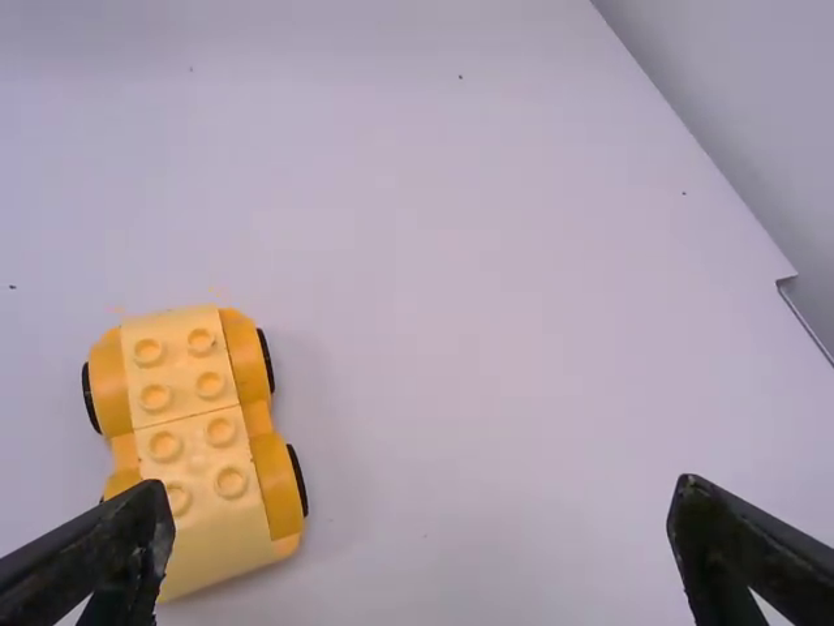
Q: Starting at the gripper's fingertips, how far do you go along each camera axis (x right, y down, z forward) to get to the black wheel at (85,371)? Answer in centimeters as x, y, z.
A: [-11.2, -1.7, 7.5]
